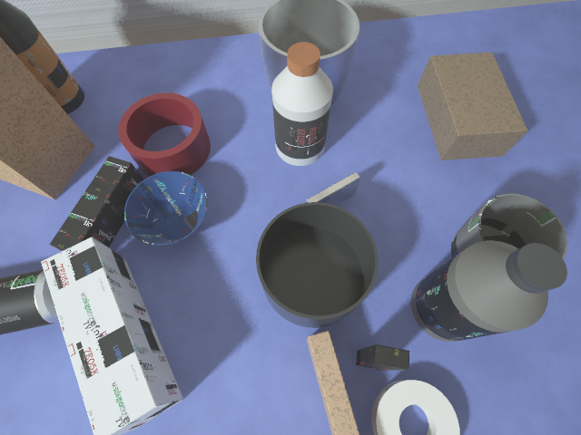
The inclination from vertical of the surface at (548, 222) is 0°.
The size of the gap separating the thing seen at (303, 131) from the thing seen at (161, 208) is 103 mm.
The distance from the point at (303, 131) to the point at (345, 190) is 79 mm.
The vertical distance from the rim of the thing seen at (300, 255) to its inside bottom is 58 mm.
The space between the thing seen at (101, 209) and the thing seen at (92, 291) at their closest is 8 mm.
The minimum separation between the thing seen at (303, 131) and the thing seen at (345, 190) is 54 mm.
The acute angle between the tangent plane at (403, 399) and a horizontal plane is 0°.
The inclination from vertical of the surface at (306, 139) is 0°.
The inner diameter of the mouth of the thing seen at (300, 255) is 104 mm.
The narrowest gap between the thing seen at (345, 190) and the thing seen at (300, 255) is 8 mm.
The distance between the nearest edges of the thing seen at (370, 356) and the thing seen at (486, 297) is 48 mm.
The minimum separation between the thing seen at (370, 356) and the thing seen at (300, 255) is 32 mm.
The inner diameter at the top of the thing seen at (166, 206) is 84 mm.
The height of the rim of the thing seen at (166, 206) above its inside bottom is 32 mm.
